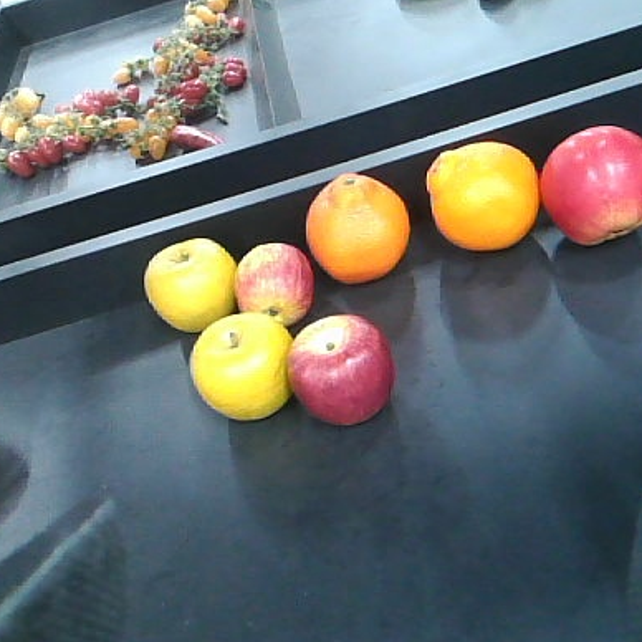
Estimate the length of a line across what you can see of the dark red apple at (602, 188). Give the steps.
Real span: about 8.8 cm
Edges: (583, 129), (618, 235)
Apparent span = sqrt((618 - 583)^2 + (235 - 129)^2) = 112 px
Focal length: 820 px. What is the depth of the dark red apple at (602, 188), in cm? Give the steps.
Distance = focal length * real span / apparent span = 820 * 8.8 / 112 = 64.4 cm
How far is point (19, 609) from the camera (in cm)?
9.3
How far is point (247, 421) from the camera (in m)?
0.638
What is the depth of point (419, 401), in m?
0.613
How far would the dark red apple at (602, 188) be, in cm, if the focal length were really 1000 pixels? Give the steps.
Distance = focal length * real span / apparent span = 1000 * 8.8 / 112 = 78.6 cm
